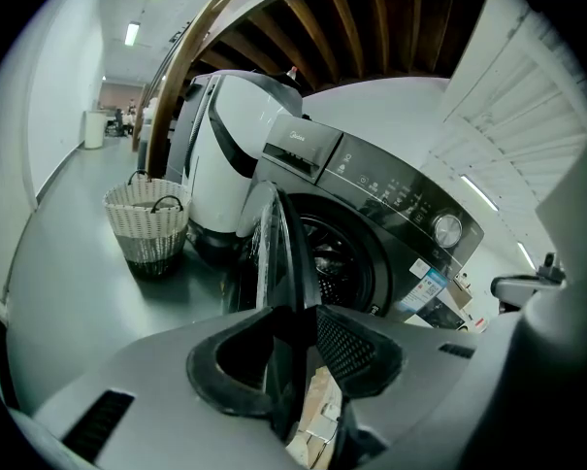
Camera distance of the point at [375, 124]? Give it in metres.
1.235 metres.
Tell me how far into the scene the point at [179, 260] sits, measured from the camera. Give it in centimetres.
73.5 centimetres.
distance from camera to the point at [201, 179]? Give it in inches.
24.6 inches.
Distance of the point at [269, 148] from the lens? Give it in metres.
0.368 metres.
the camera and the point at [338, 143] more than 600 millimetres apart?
No.
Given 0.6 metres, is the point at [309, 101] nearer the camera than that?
No.
